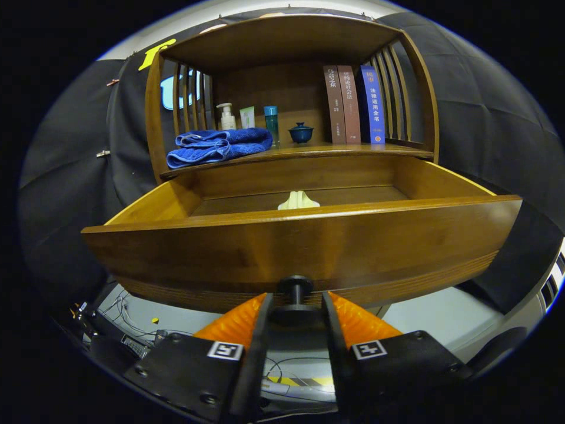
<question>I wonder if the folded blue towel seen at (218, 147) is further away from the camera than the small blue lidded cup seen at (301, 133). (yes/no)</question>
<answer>No</answer>
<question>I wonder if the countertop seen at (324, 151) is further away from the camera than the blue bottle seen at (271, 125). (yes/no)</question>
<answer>No</answer>
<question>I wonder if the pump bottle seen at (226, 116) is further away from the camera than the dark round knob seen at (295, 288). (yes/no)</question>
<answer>Yes</answer>
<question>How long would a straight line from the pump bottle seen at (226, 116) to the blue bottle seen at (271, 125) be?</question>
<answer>Roughly 0.142 m in a straight line.</answer>
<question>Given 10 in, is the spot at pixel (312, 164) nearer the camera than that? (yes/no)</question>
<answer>No</answer>
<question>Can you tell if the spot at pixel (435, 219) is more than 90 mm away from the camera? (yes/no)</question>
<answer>Yes</answer>
